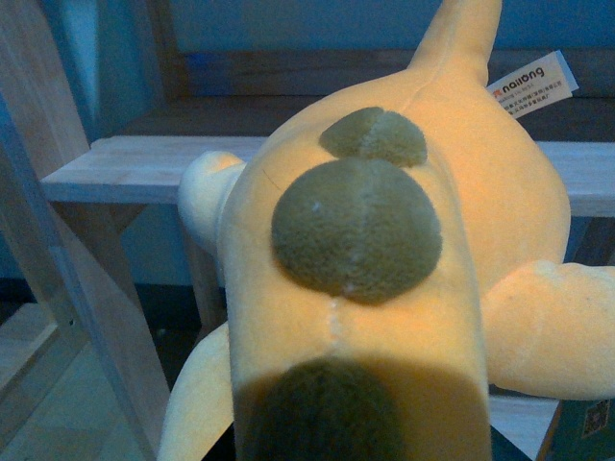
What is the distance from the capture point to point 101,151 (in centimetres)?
33.7

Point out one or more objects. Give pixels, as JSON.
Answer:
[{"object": "white printed label", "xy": [533, 86]}]

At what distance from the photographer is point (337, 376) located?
6.8 cm

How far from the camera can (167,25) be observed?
502mm

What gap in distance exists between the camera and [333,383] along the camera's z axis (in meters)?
0.068

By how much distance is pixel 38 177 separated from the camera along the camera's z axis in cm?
29.4
